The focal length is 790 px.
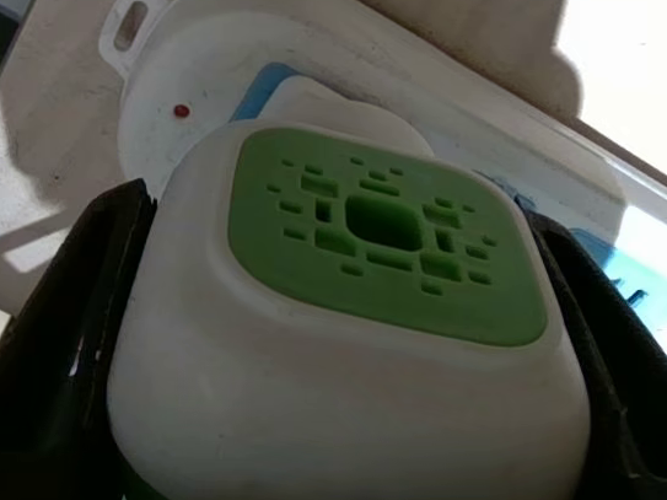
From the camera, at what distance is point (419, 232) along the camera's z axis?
0.09 meters

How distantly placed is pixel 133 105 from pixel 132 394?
0.304 feet

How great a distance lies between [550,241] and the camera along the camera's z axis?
11.3cm

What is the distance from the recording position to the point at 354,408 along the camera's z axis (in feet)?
0.24

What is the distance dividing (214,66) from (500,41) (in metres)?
0.06

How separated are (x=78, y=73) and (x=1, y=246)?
0.05 metres

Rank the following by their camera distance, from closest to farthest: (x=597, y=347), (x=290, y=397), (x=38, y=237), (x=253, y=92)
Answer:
(x=290, y=397) → (x=597, y=347) → (x=253, y=92) → (x=38, y=237)

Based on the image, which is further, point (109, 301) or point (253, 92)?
point (253, 92)

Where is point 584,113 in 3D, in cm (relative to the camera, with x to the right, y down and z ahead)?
(5.4, -3.0, 17.8)

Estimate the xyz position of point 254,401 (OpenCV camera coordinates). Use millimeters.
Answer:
(-7, 14, 72)

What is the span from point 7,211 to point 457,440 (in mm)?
148

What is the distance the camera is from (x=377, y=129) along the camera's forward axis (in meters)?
0.12

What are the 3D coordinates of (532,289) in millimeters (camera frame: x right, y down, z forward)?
(21, 4, 88)

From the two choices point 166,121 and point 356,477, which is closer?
point 356,477

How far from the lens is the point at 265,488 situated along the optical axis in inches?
2.91

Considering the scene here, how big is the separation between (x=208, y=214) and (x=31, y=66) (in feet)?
0.34

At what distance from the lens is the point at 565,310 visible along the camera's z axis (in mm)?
102

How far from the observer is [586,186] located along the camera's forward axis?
0.17 metres

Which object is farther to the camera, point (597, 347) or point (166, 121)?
point (166, 121)

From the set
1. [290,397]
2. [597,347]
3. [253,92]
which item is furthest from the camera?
[253,92]

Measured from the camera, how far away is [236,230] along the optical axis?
81 mm

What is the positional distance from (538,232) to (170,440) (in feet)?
0.20

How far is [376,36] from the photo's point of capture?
0.15 meters
